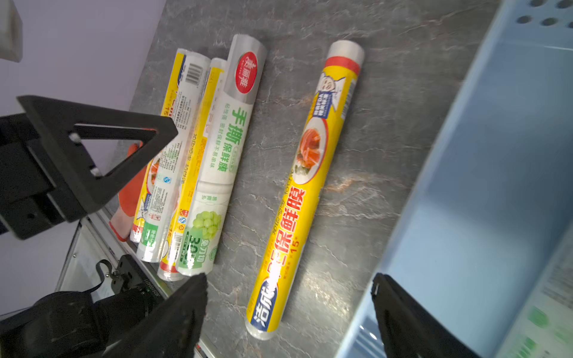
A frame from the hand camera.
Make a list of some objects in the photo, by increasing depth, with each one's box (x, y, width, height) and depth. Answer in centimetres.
- yellow cling film roll: [245, 40, 119, 300], 20.8 cm
- yellow cling film roll: [158, 58, 69, 223], 28.6 cm
- yellow cling film roll: [136, 52, 75, 211], 29.0 cm

